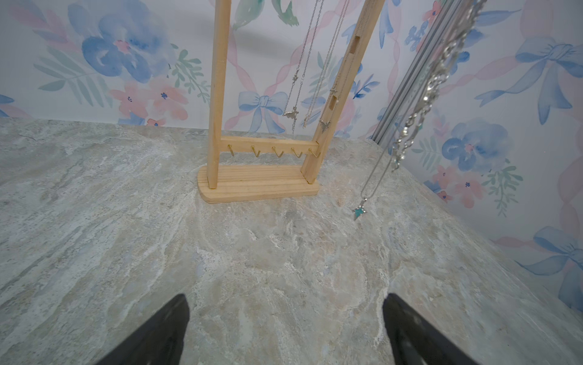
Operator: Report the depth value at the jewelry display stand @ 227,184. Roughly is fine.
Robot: approximately 38 centimetres
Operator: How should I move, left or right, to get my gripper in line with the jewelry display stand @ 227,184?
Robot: left
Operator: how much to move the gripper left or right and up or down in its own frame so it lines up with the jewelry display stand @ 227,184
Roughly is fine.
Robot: left: 11 centimetres; down: 8 centimetres
